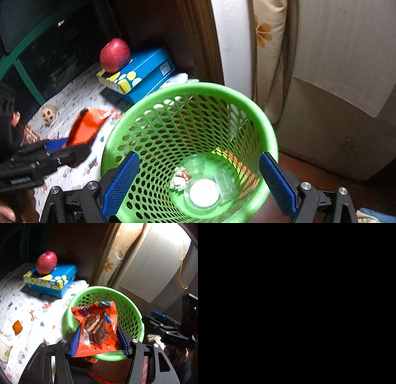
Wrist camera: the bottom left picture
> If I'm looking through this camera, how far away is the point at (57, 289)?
Around 22.1 centimeters
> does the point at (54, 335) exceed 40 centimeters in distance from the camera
No
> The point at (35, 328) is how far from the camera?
Around 17.6 centimeters
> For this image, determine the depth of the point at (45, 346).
Around 6.1 centimeters
